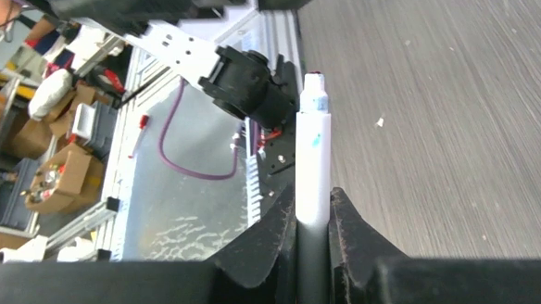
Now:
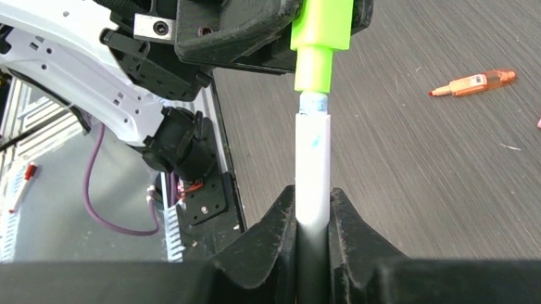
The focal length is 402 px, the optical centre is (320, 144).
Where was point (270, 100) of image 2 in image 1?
[355, 38]
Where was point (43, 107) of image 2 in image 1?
[155, 61]
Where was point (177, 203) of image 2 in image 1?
[258, 151]
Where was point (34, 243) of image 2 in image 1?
[145, 186]
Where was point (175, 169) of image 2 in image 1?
[248, 116]
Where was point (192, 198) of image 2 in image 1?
[271, 146]
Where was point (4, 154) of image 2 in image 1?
[127, 106]
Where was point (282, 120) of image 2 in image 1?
[365, 61]
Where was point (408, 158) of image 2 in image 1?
[514, 97]
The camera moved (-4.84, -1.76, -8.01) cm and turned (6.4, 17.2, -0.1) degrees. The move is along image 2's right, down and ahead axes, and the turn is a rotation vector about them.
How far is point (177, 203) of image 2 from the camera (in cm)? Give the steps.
In image 1: (258, 151)
Lens distortion: small
Corrected for the turn = (258, 151) rotated by (-6.4, -17.2, 0.1) degrees = (123, 199)
Disparity in x = 123 - 177 = -54 px
Pixels from centre = 123 - 320 = -197 px
Depth = (focal length * move right - pixels from centre * move ahead) / disparity = (402 * (-4.84) - (-197) * (-8.01)) / (-54) = (-1945.68 - 1577.97) / (-54) = -3523.65 / (-54) = 65.3 cm
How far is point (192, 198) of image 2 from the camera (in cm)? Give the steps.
In image 1: (271, 146)
Lens distortion: small
Corrected for the turn = (271, 146) rotated by (-6.4, -17.2, 0.1) degrees = (139, 193)
Disparity in x = 139 - 192 = -53 px
Pixels from centre = 139 - 320 = -181 px
Depth = (focal length * move right - pixels from centre * move ahead) / disparity = (402 * (-4.84) - (-181) * (-8.01)) / (-53) = (-1945.68 - 1449.81) / (-53) = -3395.49 / (-53) = 64.1 cm
